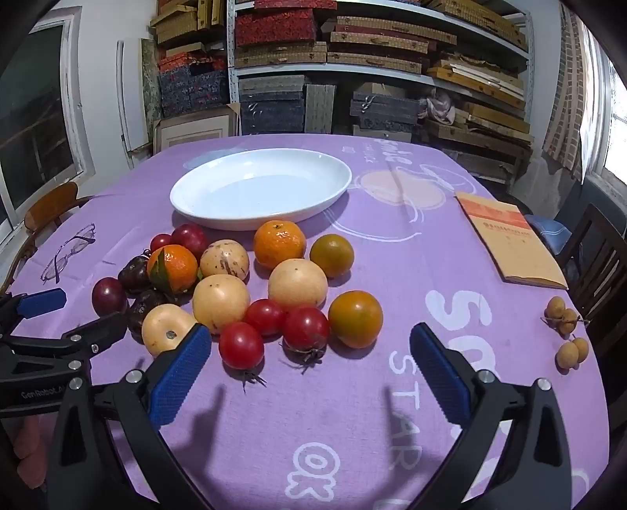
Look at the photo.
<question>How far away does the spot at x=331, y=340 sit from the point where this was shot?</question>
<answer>0.169 m.</answer>
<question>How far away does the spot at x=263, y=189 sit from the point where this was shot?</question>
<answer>0.345 m.</answer>
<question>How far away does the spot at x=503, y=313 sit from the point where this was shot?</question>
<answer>0.178 m.</answer>
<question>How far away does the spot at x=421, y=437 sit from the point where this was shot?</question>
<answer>0.109 m.</answer>
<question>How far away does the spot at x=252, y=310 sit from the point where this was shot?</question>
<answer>0.161 m.</answer>
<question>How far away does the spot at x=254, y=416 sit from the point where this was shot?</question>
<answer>0.125 m.</answer>
